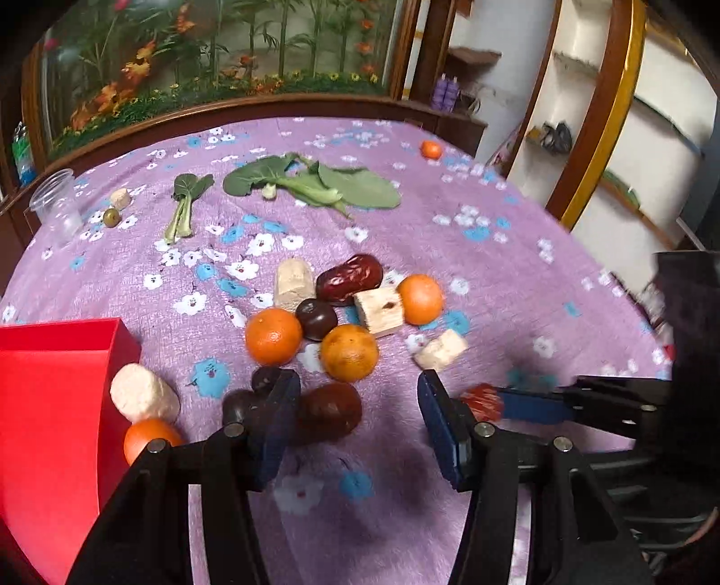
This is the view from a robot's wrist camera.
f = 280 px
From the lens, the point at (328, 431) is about 5in away.
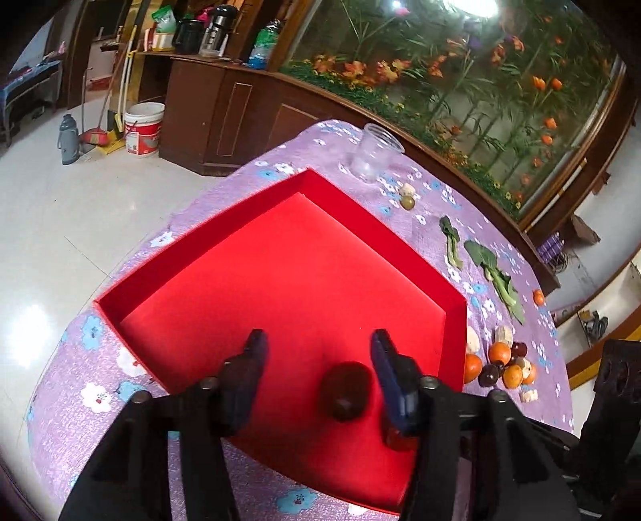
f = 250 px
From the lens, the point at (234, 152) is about 53in away.
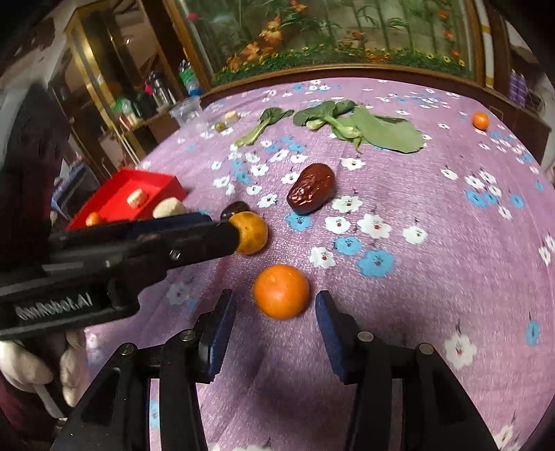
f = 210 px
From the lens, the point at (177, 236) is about 3in away.
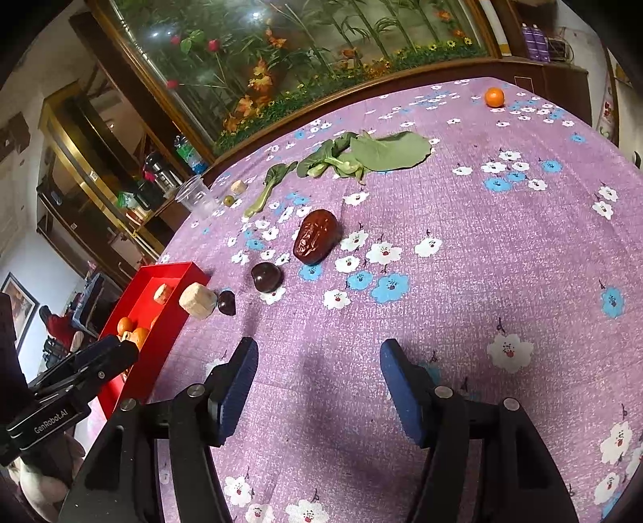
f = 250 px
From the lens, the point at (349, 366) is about 5in away.
